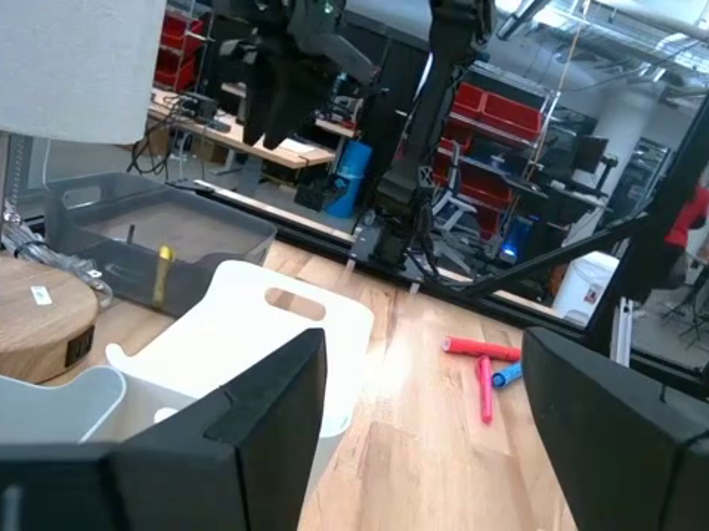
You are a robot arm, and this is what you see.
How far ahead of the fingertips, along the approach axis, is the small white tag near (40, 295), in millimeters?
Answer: 233
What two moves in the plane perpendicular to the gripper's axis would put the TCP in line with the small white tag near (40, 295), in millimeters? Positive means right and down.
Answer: (-271, 85)
